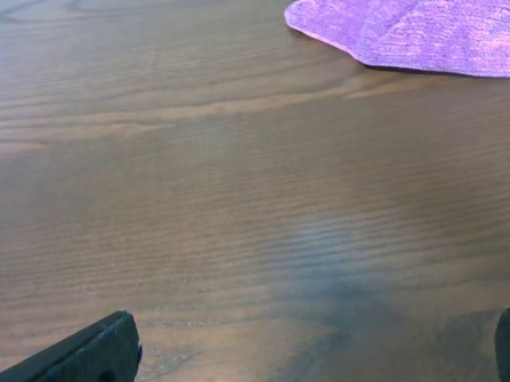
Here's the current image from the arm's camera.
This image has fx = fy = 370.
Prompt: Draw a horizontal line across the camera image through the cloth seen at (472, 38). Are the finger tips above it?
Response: no

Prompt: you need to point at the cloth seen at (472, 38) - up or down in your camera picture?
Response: up

